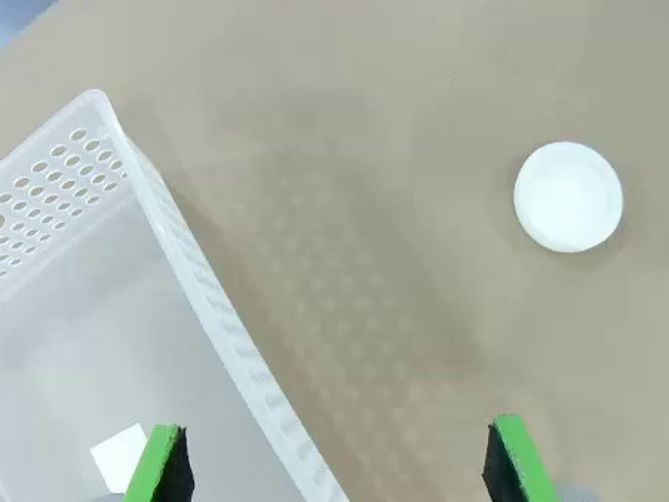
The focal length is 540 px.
1. Estimate the distance that separates the spot at pixel (x=488, y=100) and the spot at pixel (x=109, y=107). (in cm)
~18.3 centimeters
2. How far off is the spot at pixel (x=445, y=406) from whoever took this picture (cm)?
~23.9 centimeters
3. At what distance from the camera does the spot at pixel (x=356, y=247) appear (cm)?
~25.7 centimeters
4. Roughly how far is the spot at pixel (x=356, y=247) from the spot at pixel (x=236, y=282) in the actual scene (cm)?
~6.1 centimeters
5. Compute the depth difference, the spot at pixel (x=236, y=282) minus the spot at pixel (x=109, y=107). (in cm)
~5.8 centimeters
6. Tell me the distance between the spot at pixel (x=163, y=51) and the spot at pixel (x=508, y=217). (in cm)
~21.4 centimeters
